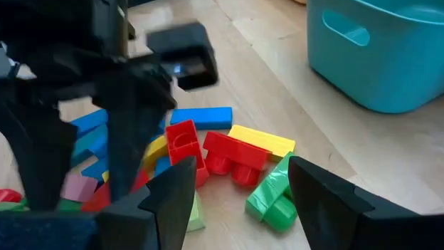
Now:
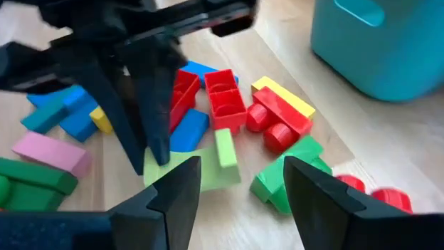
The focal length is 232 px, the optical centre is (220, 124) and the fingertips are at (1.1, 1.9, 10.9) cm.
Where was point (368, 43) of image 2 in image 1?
[359, 61]
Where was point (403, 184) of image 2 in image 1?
[406, 198]
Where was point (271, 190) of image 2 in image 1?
[262, 211]
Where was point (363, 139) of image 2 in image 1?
[365, 155]
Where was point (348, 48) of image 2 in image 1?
[342, 66]
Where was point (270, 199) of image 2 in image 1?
[265, 218]
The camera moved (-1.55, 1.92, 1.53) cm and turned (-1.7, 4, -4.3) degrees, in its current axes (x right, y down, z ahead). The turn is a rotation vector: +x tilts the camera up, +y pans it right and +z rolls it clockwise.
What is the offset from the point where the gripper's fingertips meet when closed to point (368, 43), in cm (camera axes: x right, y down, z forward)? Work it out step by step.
In image 1: (359, 61)
Lens distortion: small
With the camera's turn undone = (359, 61) rotated by (1.7, -4, 4.3) degrees = (343, 66)
Shift in x = 343 - 368 = -25 px
Pixels from centre = 343 - 220 = 123 px
Depth = (focal length · move right - pixels from centre · move ahead) / shift = (232 · (-1.55) - 123 · 1.53) / (-25) = (-359.6 - 188.19) / (-25) = -547.79 / (-25) = 21.9 cm
Right of the camera ≈ 14.2 cm
Down from the camera ≈ -7.7 cm
Offset = (right, down, depth) - fingertips = (14.2, -7.7, 21.9) - (1.1, 1.9, 10.9) = (13.1, -9.6, 11.0) cm
Between the fingers? no
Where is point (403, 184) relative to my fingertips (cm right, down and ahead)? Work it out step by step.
In image 1: (406, 198)
Lens distortion: small
With the camera's turn undone = (406, 198) rotated by (1.7, -4, 4.3) degrees = (374, 199)
Shift in x = 374 - 403 = -29 px
Pixels from centre = 374 - 220 = 154 px
Depth = (focal length · move right - pixels from centre · move ahead) / shift = (232 · (-1.55) - 154 · 1.53) / (-29) = (-359.6 - 235.62) / (-29) = -595.22 / (-29) = 20.5 cm
Right of the camera ≈ 16.4 cm
Down from the camera ≈ 5.4 cm
Offset = (right, down, depth) - fingertips = (16.4, 5.4, 20.5) - (1.1, 1.9, 10.9) = (15.3, 3.5, 9.6) cm
Between the fingers? no
